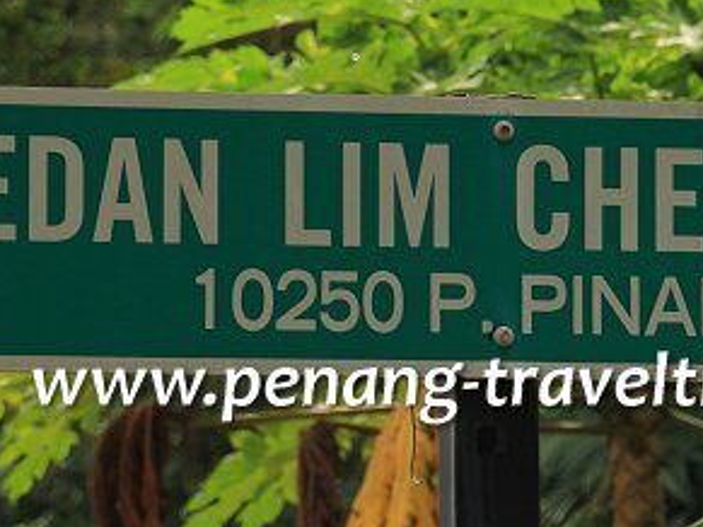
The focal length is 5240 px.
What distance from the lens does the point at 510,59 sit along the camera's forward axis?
15807 mm

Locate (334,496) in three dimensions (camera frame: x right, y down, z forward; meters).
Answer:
(-0.05, 0.69, 15.54)

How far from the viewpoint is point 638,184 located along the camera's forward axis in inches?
217

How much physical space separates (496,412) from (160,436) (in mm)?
8837

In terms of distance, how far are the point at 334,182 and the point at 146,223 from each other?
8.2 inches

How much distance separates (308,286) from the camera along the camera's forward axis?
542 cm

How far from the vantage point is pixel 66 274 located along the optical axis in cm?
538

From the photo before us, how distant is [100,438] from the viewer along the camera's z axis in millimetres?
14931

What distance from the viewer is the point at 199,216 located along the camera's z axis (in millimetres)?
5469

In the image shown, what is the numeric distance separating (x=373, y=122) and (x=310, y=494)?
9.97m

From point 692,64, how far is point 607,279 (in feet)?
36.8

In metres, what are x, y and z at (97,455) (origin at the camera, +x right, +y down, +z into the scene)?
(-0.71, 0.54, 14.75)

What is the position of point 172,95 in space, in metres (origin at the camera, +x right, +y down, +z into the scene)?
(-0.19, -0.18, 5.49)

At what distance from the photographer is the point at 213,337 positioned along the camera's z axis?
5407 millimetres

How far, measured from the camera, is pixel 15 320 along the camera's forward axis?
211 inches

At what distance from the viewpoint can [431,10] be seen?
1577 cm
